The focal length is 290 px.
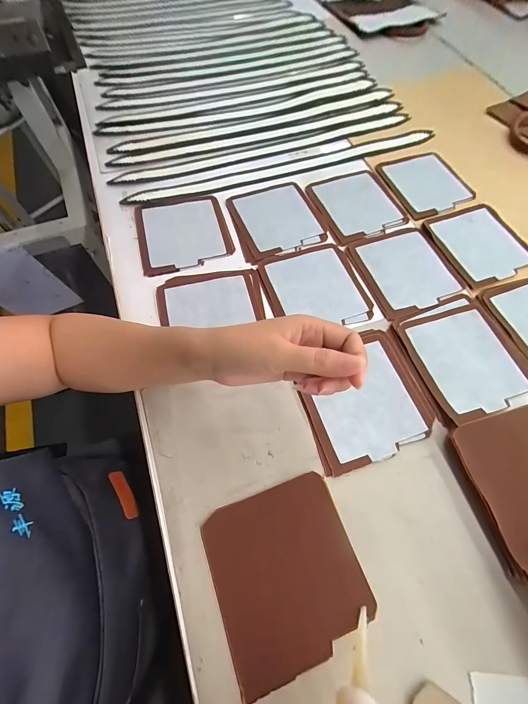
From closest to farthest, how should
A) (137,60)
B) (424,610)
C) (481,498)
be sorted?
(424,610) → (481,498) → (137,60)

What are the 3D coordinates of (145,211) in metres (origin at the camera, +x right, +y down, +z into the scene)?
(-0.176, -0.209, 0.432)

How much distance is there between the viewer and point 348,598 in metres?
0.256

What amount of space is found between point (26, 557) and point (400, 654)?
0.996 feet

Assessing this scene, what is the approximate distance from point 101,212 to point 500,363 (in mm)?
583

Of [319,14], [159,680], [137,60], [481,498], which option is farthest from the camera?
[319,14]

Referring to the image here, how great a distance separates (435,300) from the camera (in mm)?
389

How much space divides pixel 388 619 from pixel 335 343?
0.246 m

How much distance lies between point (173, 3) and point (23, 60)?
0.248 m

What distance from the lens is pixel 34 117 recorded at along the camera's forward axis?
537mm

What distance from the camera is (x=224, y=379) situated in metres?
0.254

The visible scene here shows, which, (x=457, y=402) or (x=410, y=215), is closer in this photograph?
(x=457, y=402)

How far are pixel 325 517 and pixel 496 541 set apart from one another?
0.159 metres

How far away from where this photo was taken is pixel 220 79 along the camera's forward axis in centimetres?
56.9

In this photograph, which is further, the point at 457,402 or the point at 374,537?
the point at 457,402

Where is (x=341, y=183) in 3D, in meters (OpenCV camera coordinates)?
(0.127, -0.274, 0.475)

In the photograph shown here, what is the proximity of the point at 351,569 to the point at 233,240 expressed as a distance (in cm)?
41.1

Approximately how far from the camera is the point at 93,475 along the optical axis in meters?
0.382

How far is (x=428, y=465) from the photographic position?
0.306 meters

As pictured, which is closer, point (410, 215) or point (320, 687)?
point (320, 687)

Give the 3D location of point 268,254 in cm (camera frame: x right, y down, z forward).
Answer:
(0.7, -14.0, 41.9)

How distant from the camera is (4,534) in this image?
7.94 inches

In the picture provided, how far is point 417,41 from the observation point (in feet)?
2.108
